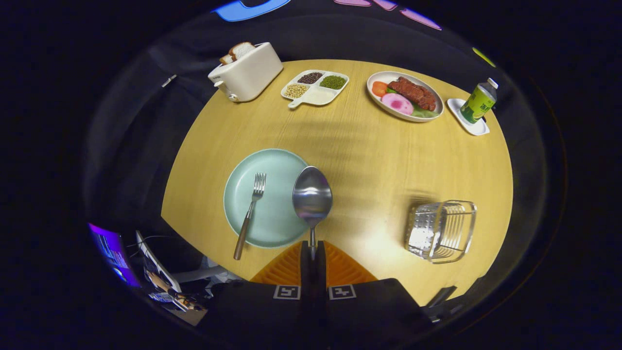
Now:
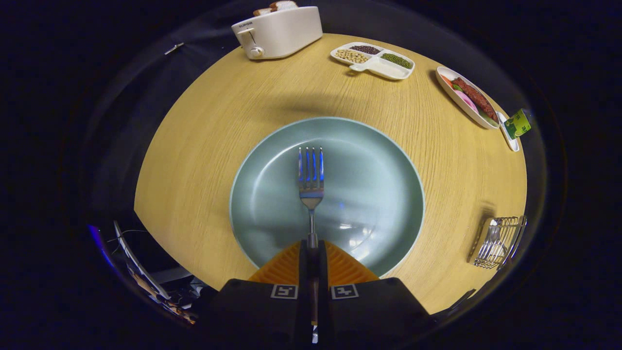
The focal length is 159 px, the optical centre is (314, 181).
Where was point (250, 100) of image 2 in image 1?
[234, 138]
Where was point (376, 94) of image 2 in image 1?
[307, 123]
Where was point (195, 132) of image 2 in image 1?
[204, 161]
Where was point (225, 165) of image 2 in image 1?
[223, 180]
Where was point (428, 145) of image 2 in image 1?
[340, 153]
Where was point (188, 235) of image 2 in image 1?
[203, 223]
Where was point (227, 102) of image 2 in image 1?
[221, 139]
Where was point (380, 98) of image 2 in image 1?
[309, 125]
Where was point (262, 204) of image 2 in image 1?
[240, 199]
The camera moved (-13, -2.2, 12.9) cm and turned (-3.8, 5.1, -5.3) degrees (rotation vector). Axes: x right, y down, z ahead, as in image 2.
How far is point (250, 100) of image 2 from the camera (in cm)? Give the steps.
Match in image 1: (234, 138)
Lens distortion: too large to triangulate
Depth by eye ≈ 22.1 cm
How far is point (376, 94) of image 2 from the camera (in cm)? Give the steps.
Match in image 1: (307, 123)
Lens distortion: too large to triangulate
Depth by eye ≈ 20.1 cm
